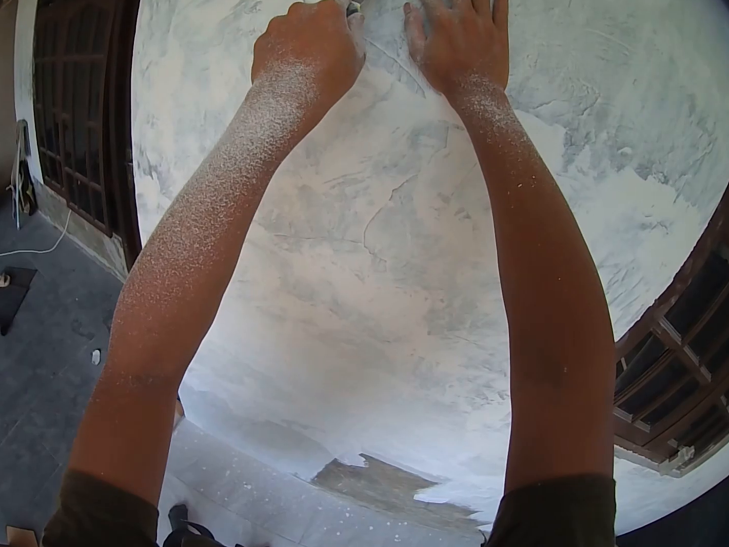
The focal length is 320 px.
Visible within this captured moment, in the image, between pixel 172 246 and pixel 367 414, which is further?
pixel 367 414

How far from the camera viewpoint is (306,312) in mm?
543

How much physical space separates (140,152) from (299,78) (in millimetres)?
477

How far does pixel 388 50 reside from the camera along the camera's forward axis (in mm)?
275

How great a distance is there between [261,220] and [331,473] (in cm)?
106.1

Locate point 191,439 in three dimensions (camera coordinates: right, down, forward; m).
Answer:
(-0.824, 0.825, 1.221)

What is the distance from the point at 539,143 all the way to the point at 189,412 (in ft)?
5.239

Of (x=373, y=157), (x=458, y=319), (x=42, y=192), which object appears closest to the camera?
(x=373, y=157)

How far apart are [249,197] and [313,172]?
0.219 metres

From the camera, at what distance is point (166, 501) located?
94.7cm

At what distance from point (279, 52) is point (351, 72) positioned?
54 millimetres

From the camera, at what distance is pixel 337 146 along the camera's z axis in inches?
14.05

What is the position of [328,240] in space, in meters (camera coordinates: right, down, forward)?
(-0.051, -0.047, 0.442)

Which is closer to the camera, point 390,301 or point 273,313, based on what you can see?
point 390,301

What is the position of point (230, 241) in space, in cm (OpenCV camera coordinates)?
(-8.8, -2.1, 19.3)

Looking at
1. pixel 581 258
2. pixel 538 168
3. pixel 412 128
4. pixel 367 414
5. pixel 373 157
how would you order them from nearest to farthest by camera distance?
pixel 581 258 < pixel 538 168 < pixel 412 128 < pixel 373 157 < pixel 367 414

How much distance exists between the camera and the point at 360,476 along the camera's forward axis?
984mm

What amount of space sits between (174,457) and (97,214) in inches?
56.88

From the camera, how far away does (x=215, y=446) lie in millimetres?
1243

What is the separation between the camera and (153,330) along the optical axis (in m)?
0.177

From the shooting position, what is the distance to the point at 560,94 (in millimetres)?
247

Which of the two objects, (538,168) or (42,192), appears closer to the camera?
(538,168)

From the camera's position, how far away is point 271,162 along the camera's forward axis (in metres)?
0.181
